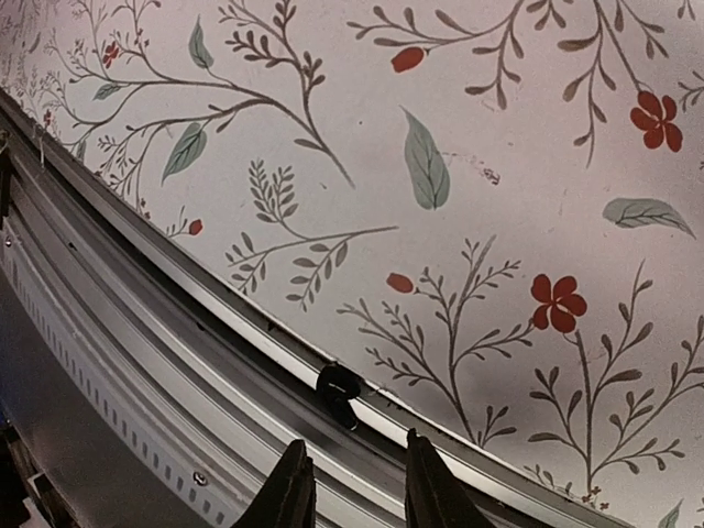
In the real scene, the surface at (609, 143) and the surface at (332, 316) are separated by 10 centimetres, point to point.
Measured from the camera, the farther of the surface at (332, 316) and the surface at (518, 32) is the surface at (332, 316).
The surface at (609, 143) appears at a camera distance of 9 centimetres.
A straight line from the surface at (129, 31) to the surface at (615, 414) would be 27 centimetres long.
The distance between the lens and the surface at (201, 165) is 14 centimetres.
The 3D distance between the surface at (518, 32) and the surface at (393, 409) comes to 13 centimetres.
Between the surface at (615, 414) and the surface at (393, 409), the one that lies farther from the camera is the surface at (393, 409).
